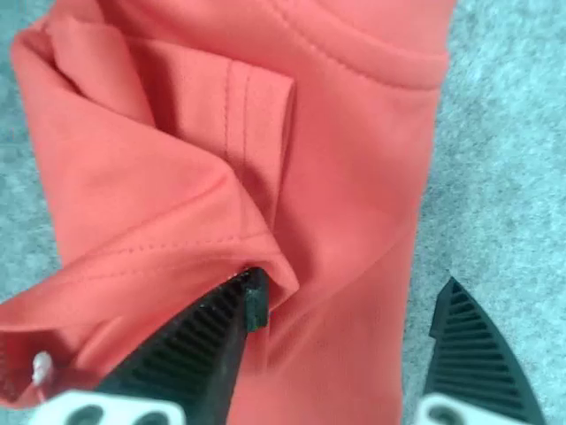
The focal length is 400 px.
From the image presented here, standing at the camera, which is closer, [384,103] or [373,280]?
[384,103]

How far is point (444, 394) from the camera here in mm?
78

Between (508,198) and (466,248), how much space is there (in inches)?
0.95

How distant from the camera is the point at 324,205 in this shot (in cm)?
13.2

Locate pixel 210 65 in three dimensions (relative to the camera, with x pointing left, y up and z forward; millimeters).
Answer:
(23, 41, 113)

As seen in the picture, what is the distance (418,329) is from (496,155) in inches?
2.95

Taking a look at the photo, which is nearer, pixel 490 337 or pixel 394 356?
pixel 490 337

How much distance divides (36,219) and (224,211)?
0.065 m

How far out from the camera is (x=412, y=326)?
163 millimetres

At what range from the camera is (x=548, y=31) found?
13.1 cm

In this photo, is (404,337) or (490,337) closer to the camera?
(490,337)

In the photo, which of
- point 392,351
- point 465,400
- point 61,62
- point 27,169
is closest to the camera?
point 465,400

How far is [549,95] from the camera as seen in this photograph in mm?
139

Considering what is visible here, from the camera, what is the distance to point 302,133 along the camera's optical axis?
0.125 m

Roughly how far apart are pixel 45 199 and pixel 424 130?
12.5 cm

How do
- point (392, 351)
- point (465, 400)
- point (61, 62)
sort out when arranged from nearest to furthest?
point (465, 400)
point (61, 62)
point (392, 351)

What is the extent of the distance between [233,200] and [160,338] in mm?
46

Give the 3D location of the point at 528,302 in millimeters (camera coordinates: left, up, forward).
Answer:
(-102, -38, 171)

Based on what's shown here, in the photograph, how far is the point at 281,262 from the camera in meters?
0.130

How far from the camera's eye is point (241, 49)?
114mm

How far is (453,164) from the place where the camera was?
14.4 centimetres

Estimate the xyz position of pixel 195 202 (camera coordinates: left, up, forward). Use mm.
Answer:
(29, 3, 120)

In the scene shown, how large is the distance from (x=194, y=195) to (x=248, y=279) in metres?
0.031
